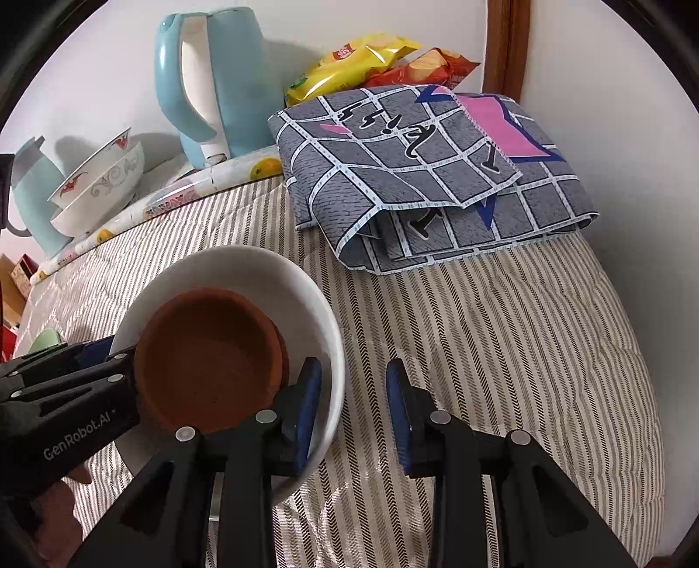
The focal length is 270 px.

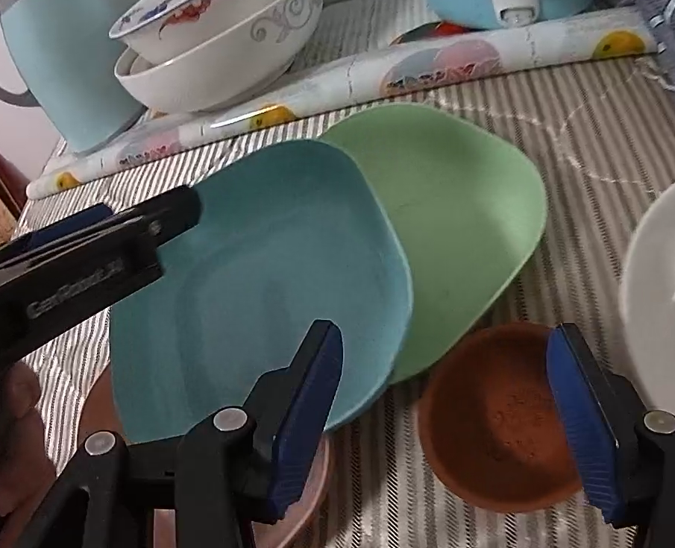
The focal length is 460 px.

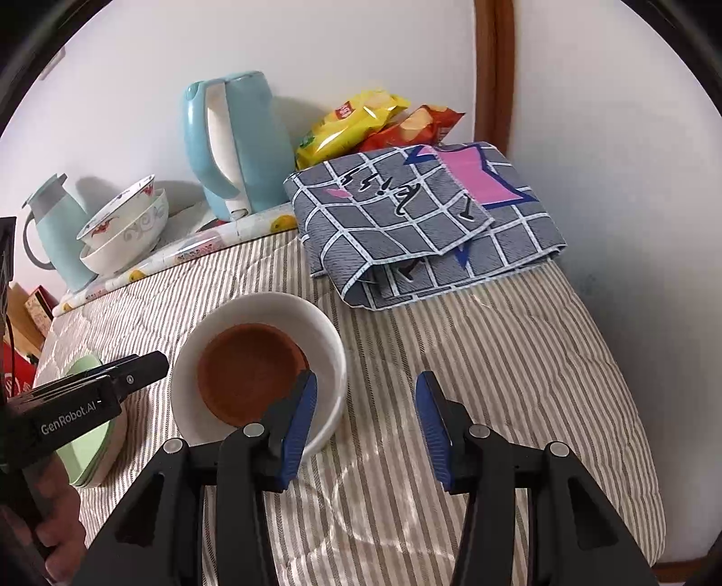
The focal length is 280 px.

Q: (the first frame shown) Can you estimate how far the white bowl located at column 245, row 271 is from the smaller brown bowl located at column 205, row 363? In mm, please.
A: Approximately 49 millimeters.
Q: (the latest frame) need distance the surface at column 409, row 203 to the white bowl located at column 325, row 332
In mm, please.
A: That's roughly 173 millimeters.
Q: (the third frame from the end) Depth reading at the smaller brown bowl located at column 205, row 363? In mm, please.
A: I'd say 113 millimeters.
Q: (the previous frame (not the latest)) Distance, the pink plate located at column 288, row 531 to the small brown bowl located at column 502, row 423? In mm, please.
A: Roughly 97 millimeters in a straight line.
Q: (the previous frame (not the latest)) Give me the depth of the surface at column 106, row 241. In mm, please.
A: The camera is 127 millimeters from the surface at column 106, row 241.
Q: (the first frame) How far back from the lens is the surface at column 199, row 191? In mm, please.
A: I'd estimate 235 millimeters.
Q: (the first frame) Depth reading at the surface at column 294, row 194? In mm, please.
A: Approximately 197 millimeters.
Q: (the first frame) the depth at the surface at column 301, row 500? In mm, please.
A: 111 millimeters or so.
